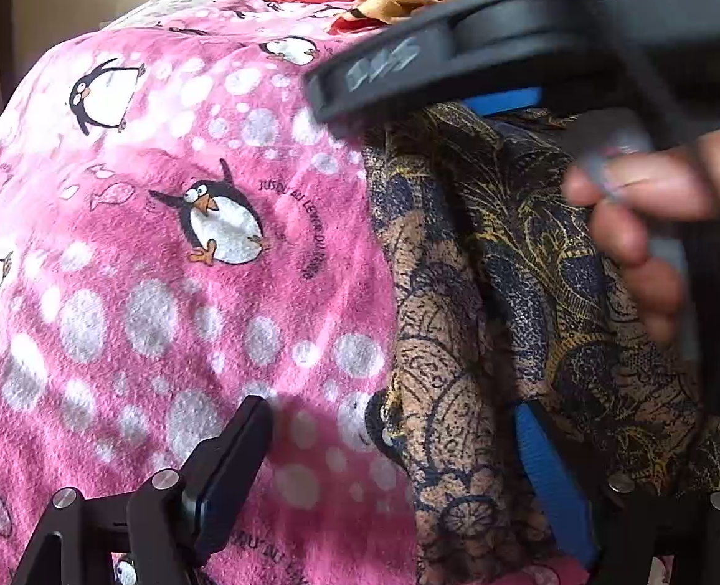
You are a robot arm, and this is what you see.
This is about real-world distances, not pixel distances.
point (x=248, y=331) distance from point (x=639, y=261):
121 mm
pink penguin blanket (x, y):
(x=147, y=276)
